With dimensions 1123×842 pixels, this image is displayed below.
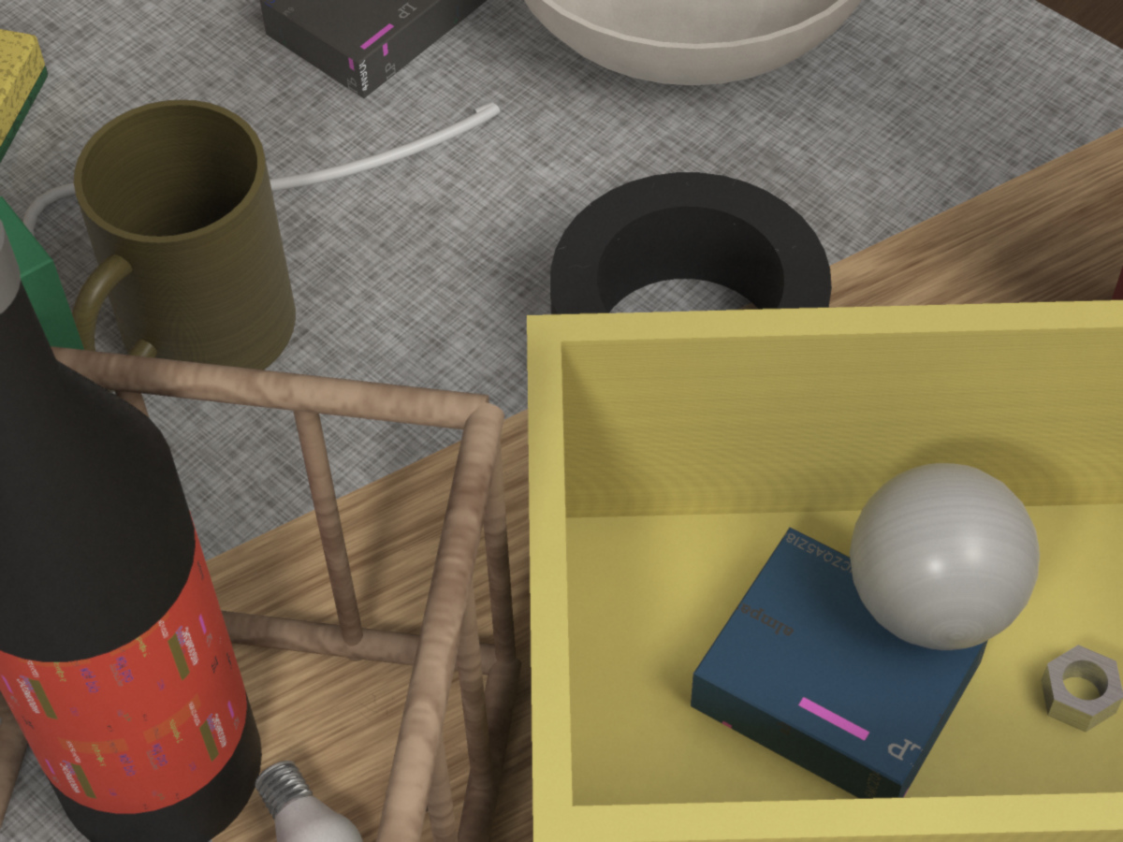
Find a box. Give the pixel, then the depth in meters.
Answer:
(828, 675), 0.734 meters

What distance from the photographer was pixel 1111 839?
2.001 ft

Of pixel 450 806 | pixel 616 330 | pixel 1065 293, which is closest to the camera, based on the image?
pixel 450 806

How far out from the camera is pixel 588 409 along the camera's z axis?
74.6cm

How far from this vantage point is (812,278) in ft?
2.68

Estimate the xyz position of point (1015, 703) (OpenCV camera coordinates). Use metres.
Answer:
(0.170, 0.106, 0.758)

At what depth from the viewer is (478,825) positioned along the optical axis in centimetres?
72.2

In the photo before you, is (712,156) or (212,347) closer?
(212,347)

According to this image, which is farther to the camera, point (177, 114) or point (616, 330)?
point (177, 114)

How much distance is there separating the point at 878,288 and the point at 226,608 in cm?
31.0

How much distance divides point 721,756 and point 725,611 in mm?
61

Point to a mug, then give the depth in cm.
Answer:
[195, 274], 78.9 cm

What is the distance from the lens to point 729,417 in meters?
0.75

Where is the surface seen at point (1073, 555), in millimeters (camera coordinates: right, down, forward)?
(201, 53, 794)

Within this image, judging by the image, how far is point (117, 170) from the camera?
0.82 metres

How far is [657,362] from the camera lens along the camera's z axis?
723mm

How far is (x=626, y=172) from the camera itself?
36.08 inches

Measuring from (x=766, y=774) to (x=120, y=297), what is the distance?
31.8 cm

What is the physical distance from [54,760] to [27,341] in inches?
7.81
